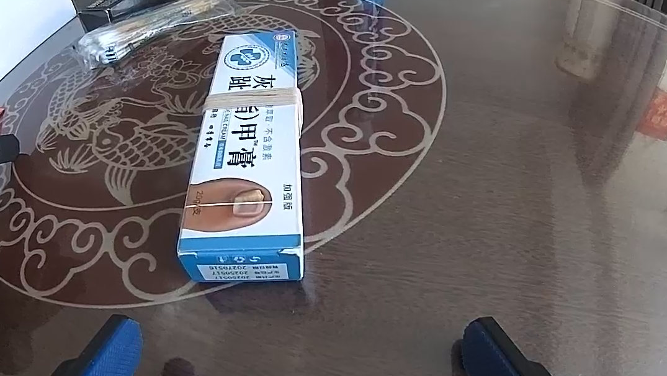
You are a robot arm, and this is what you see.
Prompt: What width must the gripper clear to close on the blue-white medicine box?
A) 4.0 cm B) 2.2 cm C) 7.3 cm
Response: A) 4.0 cm

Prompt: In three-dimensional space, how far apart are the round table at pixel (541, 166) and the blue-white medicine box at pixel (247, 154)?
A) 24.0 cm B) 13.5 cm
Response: B) 13.5 cm

